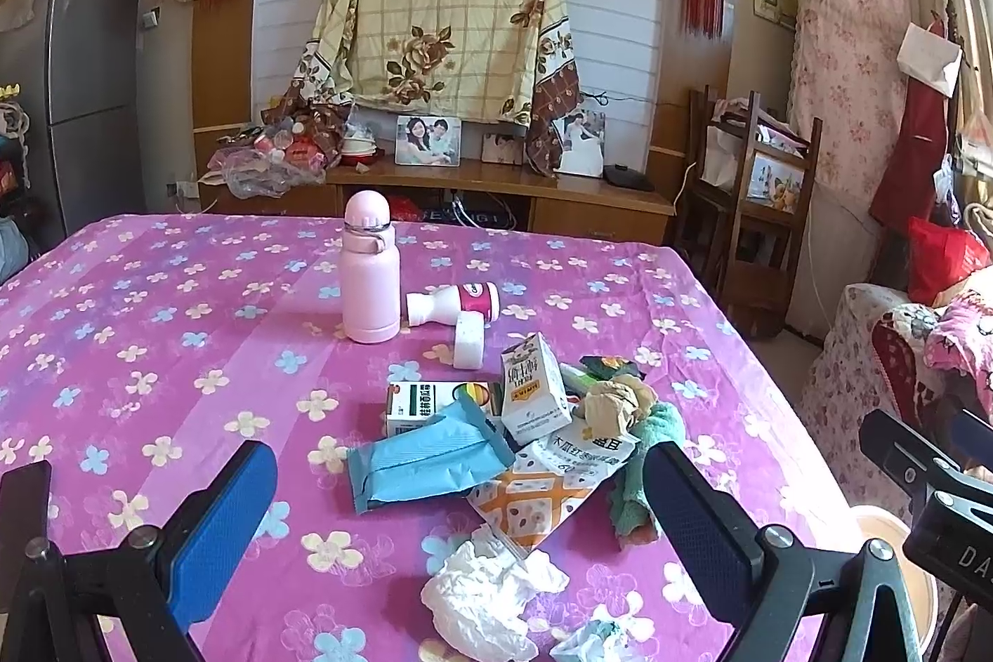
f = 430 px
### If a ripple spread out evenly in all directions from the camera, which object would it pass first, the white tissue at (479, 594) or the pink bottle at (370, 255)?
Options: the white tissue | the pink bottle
the white tissue

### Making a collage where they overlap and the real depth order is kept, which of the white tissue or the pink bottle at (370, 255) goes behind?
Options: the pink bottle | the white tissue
the pink bottle

